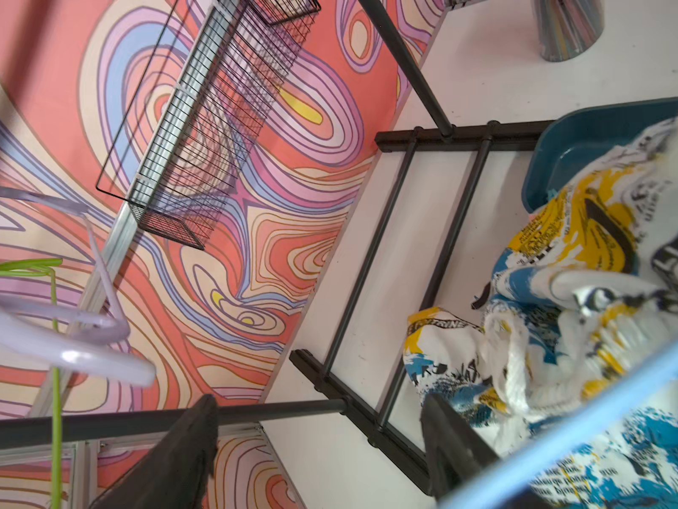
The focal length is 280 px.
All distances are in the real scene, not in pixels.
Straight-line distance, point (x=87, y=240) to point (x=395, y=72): 75.7 cm.
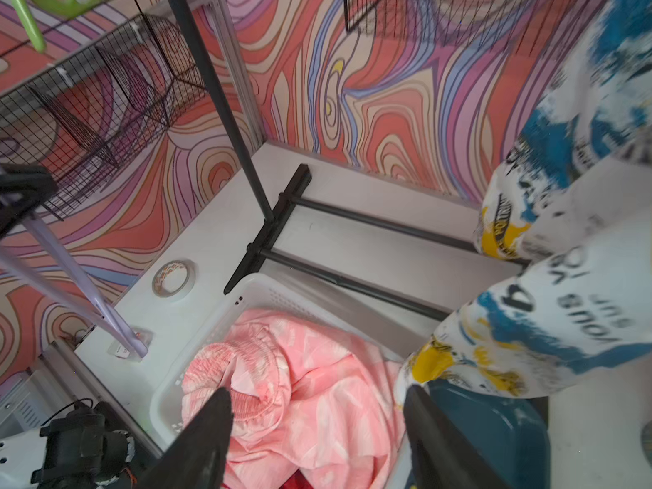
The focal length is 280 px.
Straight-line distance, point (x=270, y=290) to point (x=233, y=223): 28.9 cm.
